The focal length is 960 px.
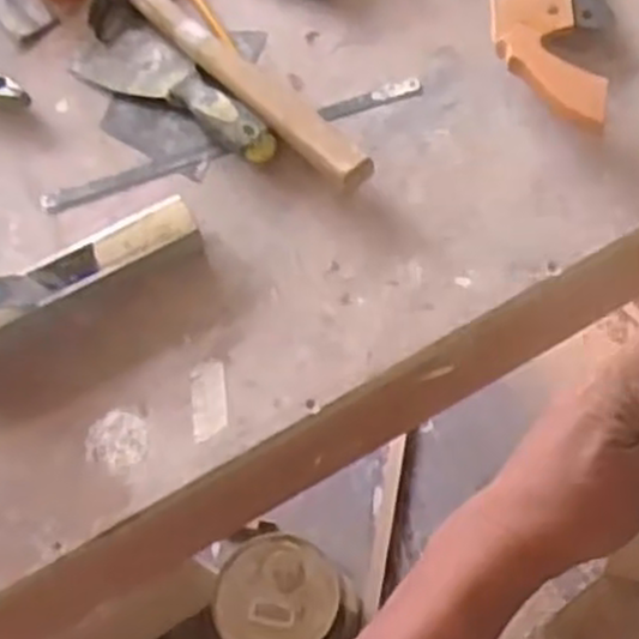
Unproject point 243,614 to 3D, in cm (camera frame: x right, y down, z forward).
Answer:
(-9.3, 37.4, 121.7)

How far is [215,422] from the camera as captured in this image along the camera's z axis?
0.70 metres

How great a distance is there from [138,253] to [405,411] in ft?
0.76

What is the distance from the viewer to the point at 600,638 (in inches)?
29.35

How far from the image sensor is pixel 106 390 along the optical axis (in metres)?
0.74

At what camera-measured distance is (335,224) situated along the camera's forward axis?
0.76 meters

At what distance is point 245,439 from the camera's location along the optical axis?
27.35 inches

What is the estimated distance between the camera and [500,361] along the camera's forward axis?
2.441 feet

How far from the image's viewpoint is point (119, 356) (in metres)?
0.74

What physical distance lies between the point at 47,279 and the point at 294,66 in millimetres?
260

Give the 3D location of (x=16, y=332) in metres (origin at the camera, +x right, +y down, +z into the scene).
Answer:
(-0.217, 0.014, 0.760)

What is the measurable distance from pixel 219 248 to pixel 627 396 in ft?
1.39

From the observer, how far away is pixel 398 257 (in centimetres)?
73.6

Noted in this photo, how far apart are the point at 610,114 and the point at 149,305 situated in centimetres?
38.6

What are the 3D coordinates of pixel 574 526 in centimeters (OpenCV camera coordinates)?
(11.1, 9.0, 40.2)

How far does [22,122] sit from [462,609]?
1.969ft

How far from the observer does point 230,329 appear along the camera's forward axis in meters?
0.74
